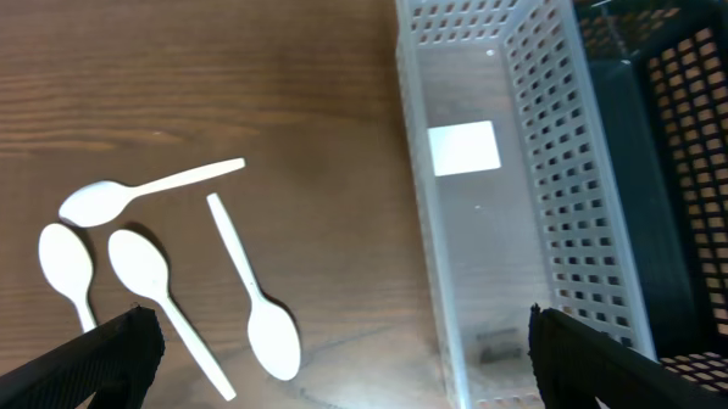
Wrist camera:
Question: Left or right: where is the white basket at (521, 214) relative to the jaws?
1) right
2) left
Answer: 1)

Question: Tell the distance of the fingers tips to the white spoon at (65, 261).
1) 2.8 in
2) 13.2 in
3) 6.1 in
Answer: 2)

Question: Looking down the gripper's axis, how far ahead of the tips is the white basket?
1) 9.3 in
2) 6.3 in
Answer: 1)

